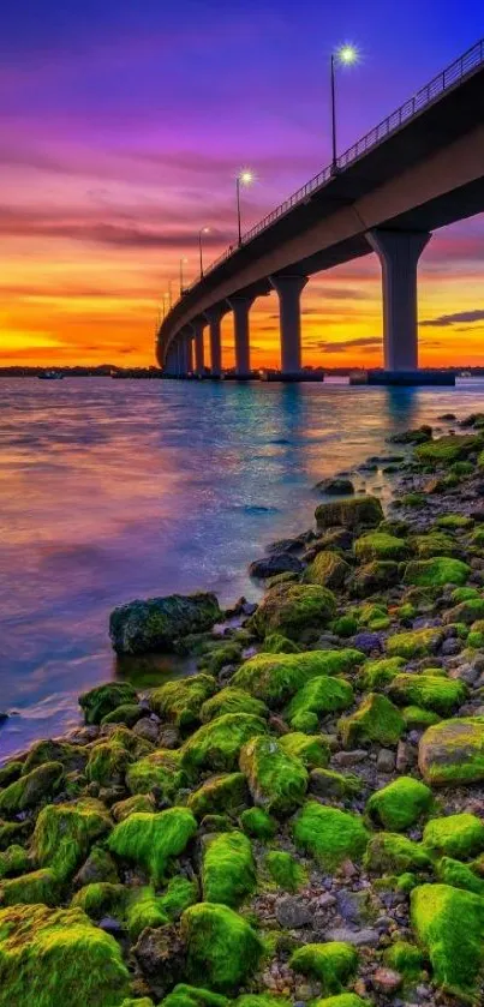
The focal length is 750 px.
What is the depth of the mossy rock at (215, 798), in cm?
347.7
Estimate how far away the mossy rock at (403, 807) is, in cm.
327.7
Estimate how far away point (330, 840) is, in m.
3.162
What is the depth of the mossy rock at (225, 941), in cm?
254.1
